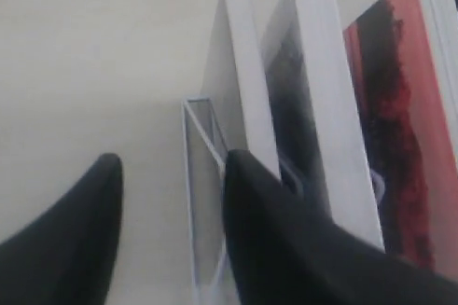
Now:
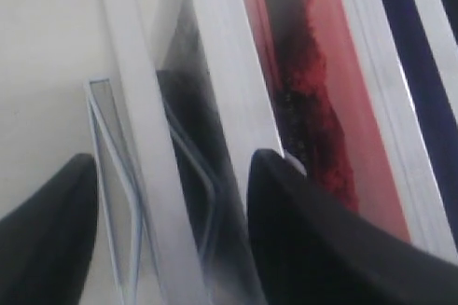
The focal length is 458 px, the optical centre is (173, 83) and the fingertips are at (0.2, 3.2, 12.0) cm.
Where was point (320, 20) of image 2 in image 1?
[408, 57]
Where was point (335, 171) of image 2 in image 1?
[411, 188]
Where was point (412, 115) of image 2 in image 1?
out of view
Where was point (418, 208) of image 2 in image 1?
out of view
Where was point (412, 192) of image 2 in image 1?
out of view
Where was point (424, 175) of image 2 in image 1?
out of view
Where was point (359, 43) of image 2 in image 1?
[442, 78]
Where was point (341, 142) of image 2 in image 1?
[419, 163]
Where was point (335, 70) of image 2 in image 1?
[418, 100]
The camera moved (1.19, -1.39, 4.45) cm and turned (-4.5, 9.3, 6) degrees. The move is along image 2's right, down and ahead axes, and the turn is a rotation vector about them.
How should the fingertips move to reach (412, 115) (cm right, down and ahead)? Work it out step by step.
Same point in image 1: out of view, so can't triangulate
Depth by eye ≈ 15.9 cm
Right of the camera = (x − centre x) × depth ÷ focal length = (412 − 173) × 15.9 ÷ 458 = 8.3 cm
Down from the camera = (y − centre y) × depth ÷ focal length = (115 − 83) × 15.9 ÷ 458 = 1.1 cm
Offset = (right, down, depth) − fingertips = (8.3, 1.1, 15.9) − (0.2, 3.2, 12.0) = (8.1, -2.1, 3.9) cm
Between the fingers? no
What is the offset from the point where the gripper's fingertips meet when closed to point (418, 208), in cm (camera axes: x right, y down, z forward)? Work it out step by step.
Same point in image 1: out of view, so can't triangulate
Depth by eye ≈ 15.3 cm
Right of the camera = (x − centre x) × depth ÷ focal length = (418 − 173) × 15.3 ÷ 458 = 8.2 cm
Down from the camera = (y − centre y) × depth ÷ focal length = (208 − 83) × 15.3 ÷ 458 = 4.2 cm
Offset = (right, down, depth) − fingertips = (8.2, 4.2, 15.3) − (0.2, 3.2, 12.0) = (8.0, 1.0, 3.3) cm
Between the fingers? no
